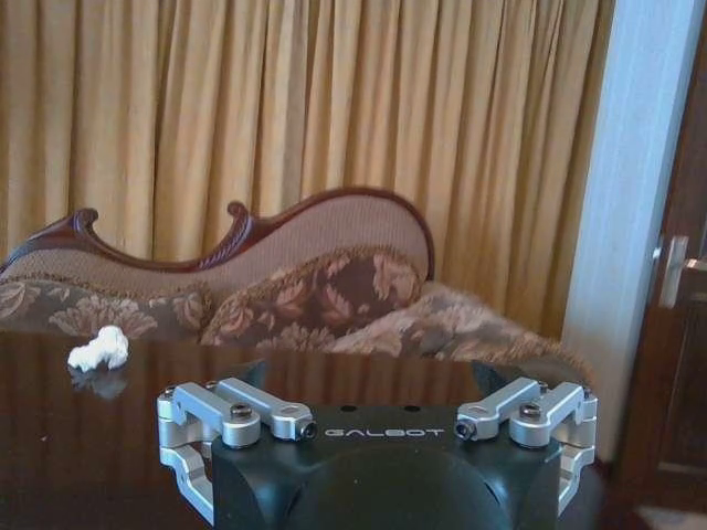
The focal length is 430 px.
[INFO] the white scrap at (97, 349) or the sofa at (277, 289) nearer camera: The white scrap
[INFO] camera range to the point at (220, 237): 2.2 meters
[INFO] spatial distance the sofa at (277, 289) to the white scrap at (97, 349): 1.0 meters
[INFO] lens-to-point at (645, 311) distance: 1.6 meters
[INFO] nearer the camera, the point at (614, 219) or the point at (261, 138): The point at (614, 219)
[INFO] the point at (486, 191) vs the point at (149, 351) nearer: The point at (149, 351)
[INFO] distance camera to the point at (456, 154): 2.3 meters
